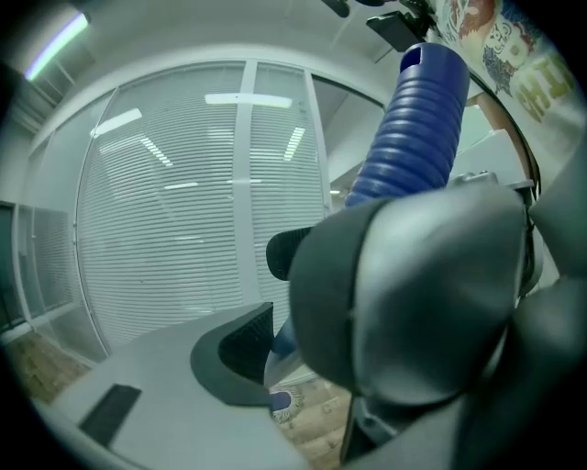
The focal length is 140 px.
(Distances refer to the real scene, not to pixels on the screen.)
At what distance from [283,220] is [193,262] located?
0.487m

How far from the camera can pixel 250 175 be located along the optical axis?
0.644m

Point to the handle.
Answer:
(413,129)

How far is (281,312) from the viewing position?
2.251ft

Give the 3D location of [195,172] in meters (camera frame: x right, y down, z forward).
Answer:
(-0.495, -0.307, 0.554)

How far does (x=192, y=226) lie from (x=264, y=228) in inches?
13.71

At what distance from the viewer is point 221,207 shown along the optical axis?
0.598m

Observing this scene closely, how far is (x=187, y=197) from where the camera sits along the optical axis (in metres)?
0.545

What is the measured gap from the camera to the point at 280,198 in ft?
2.270

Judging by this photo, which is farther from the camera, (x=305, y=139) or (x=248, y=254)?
(x=305, y=139)

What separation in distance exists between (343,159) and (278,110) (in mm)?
2297

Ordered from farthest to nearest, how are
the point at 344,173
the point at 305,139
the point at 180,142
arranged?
the point at 344,173
the point at 305,139
the point at 180,142

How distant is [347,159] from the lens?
2.449 m

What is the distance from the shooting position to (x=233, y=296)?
2.001 feet

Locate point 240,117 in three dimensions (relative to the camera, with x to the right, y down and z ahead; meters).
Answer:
(-0.319, -0.660, 0.611)

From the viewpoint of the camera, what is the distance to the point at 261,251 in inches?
25.96

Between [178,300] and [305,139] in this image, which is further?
[305,139]

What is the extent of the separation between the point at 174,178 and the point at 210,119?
385 mm
